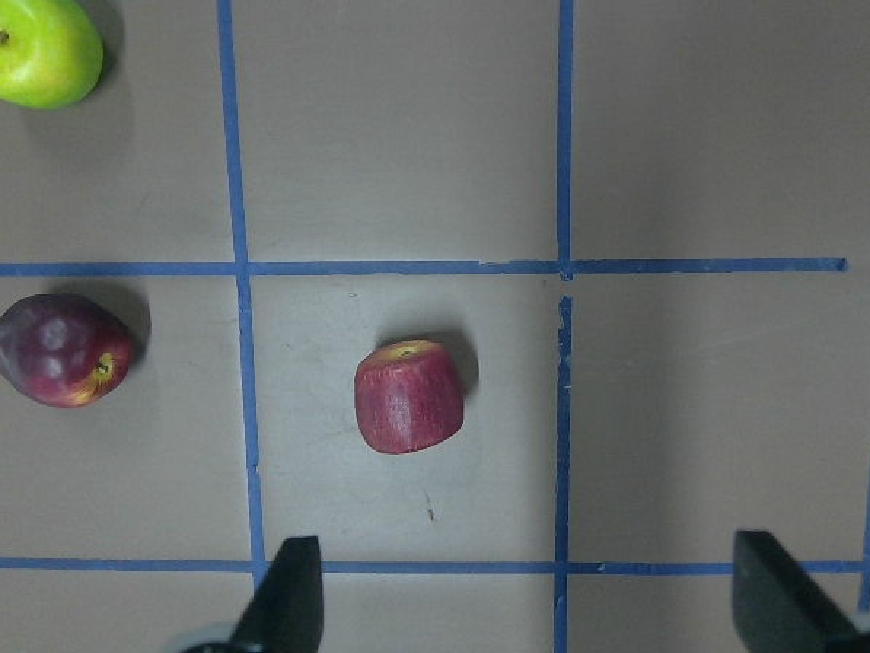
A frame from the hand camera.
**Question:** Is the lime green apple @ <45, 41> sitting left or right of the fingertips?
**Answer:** Should be left.

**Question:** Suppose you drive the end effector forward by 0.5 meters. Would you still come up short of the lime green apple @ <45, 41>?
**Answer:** No

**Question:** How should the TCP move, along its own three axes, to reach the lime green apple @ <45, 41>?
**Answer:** Go 28.1 centimeters left, 19.3 centimeters up and 28.4 centimeters forward.

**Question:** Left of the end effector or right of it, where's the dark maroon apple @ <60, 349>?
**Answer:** Left.

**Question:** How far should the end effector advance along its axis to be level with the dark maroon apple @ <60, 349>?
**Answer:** 29.0 centimeters forward.

